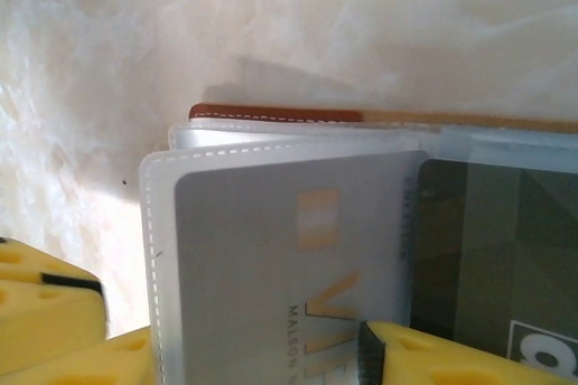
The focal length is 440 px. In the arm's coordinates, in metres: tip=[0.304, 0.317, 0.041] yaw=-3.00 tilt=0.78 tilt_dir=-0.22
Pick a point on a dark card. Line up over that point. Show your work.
Dark card: pixel (518, 252)
Going straight down, the gripper lands at: (274, 343)
Error right in the picture ≈ 0.040 m
Error up in the picture ≈ 0.025 m
Picture right, in the arm's axes = (cos(yaw), sin(yaw)) = (cos(-3.00), sin(-3.00)) = (-0.990, -0.141)
Picture up, in the arm's axes = (-sin(yaw), cos(yaw)) = (0.141, -0.990)
Move = error right * picture right + error up * picture up = 0.040 * (-0.990, -0.141) + 0.025 * (0.141, -0.990) = (-0.036, -0.030) m
New position = tip + move = (0.304, 0.317) + (-0.036, -0.030) = (0.268, 0.287) m
Distance to move = sqrt((-0.036)^2 + (-0.030)^2) = 0.047 m
Lined up already (within 0.02 m)? 0.047 >= 0.02, so no
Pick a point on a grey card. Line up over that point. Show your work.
Grey card: pixel (282, 274)
Going straight down, the gripper lands at: (274, 343)
Error right in the picture ≈ 0.008 m
Error up in the picture ≈ 0.020 m
Picture right, in the arm's axes = (cos(yaw), sin(yaw)) = (cos(-3.00), sin(-3.00)) = (-0.990, -0.141)
Picture up, in the arm's axes = (-sin(yaw), cos(yaw)) = (0.141, -0.990)
Move = error right * picture right + error up * picture up = 0.008 * (-0.990, -0.141) + 0.020 * (0.141, -0.990) = (-0.005, -0.021) m
New position = tip + move = (0.304, 0.317) + (-0.005, -0.021) = (0.299, 0.296) m
Distance to move = sqrt((-0.005)^2 + (-0.021)^2) = 0.022 m
Lined up already (within 0.02 m)? 0.022 >= 0.02, so no
